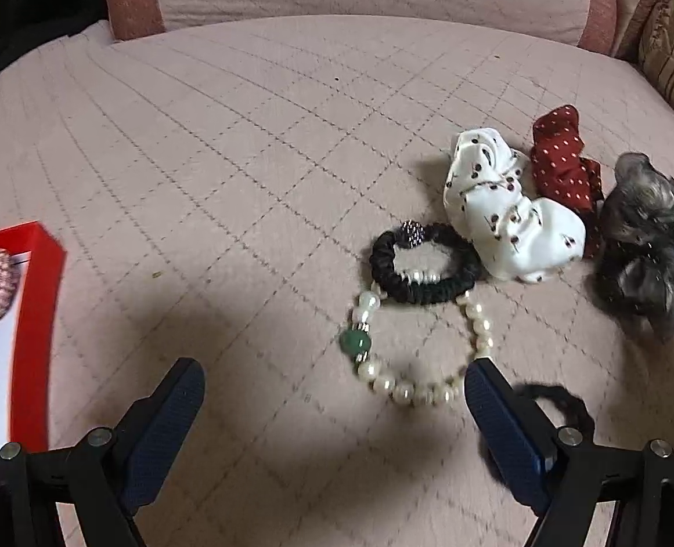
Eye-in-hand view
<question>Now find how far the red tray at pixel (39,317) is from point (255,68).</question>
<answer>Approximately 0.247 m.</answer>
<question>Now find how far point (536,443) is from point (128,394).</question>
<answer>Approximately 0.155 m.</answer>
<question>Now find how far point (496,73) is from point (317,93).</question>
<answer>Approximately 0.180 m.</answer>
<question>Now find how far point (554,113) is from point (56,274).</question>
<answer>Approximately 0.301 m.</answer>
